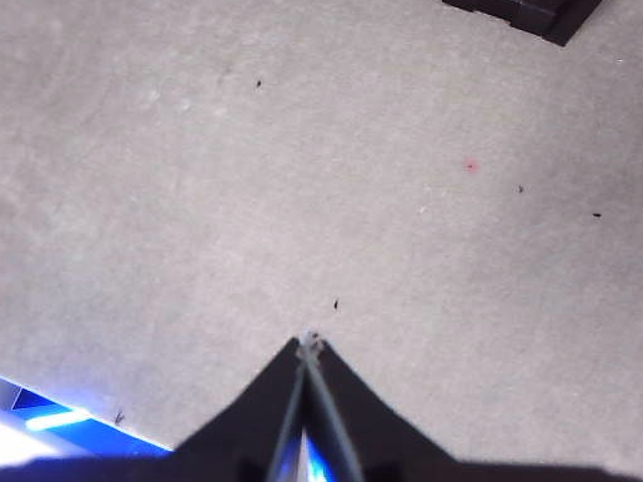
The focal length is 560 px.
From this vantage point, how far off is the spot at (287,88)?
Approximately 39.9 cm.
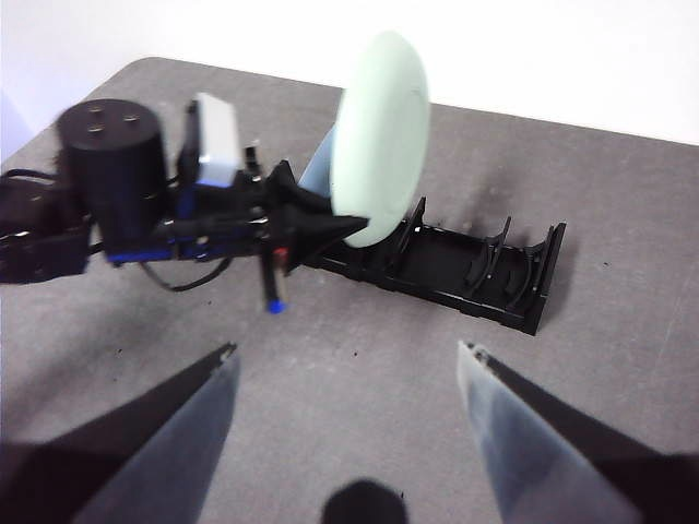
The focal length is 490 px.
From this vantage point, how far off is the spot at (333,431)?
Approximately 53.5 cm.
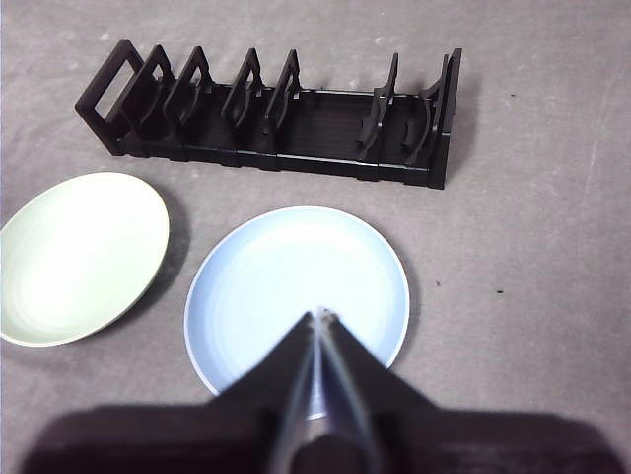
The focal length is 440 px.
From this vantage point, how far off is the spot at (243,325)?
Approximately 41.1 cm.
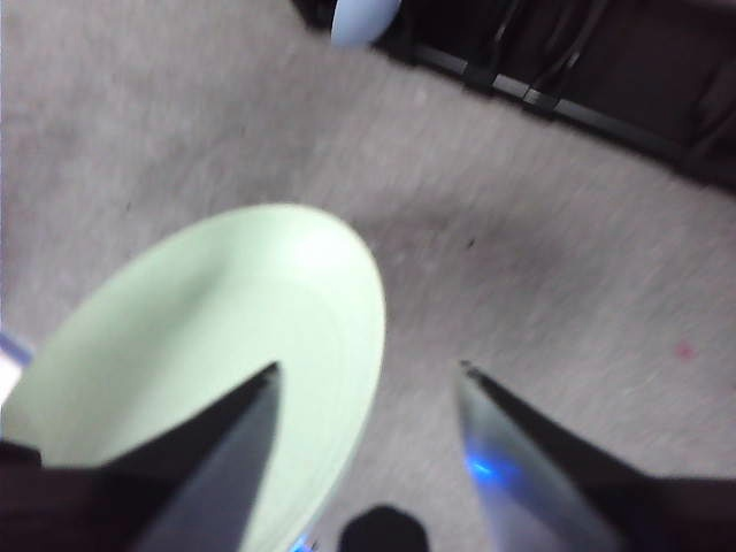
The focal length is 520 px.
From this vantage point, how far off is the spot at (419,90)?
Approximately 41.1 cm.
